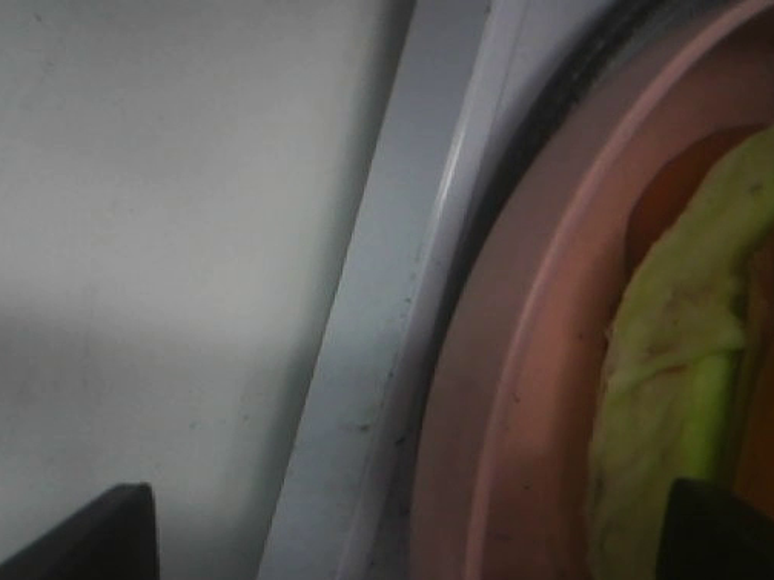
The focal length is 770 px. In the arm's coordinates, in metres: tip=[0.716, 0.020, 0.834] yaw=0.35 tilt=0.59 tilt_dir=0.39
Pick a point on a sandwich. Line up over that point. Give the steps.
Sandwich: at (717, 430)
Going straight down, the gripper lands at: (217, 374)
Error right in the picture ≈ 0.078 m
Error up in the picture ≈ -0.002 m
Picture right, in the arm's axes = (cos(yaw), sin(yaw)) = (cos(0.35), sin(0.35)) = (0.939, 0.343)
Picture up, in the arm's axes = (-sin(yaw), cos(yaw)) = (-0.343, 0.939)
Move = error right × picture right + error up × picture up = 0.078 × (0.939, 0.343) + (-0.002) × (-0.343, 0.939) = (0.074, 0.025) m
New position = tip + move = (0.716, 0.020) + (0.074, 0.025) = (0.790, 0.045) m
Distance to move = √(0.074² + 0.025²) = 0.078 m
Lined up already (within 0.02 m)? 0.078 ≥ 0.02, so no
